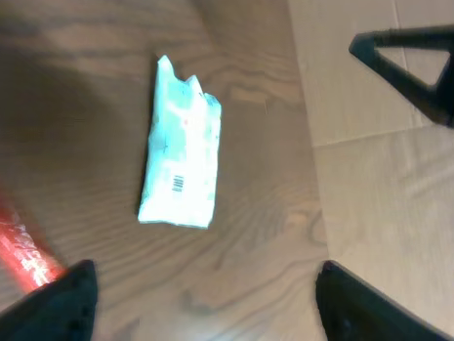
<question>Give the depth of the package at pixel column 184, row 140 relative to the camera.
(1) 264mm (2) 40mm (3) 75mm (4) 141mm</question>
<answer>(1)</answer>
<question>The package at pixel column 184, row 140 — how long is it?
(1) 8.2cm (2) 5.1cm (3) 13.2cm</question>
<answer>(3)</answer>
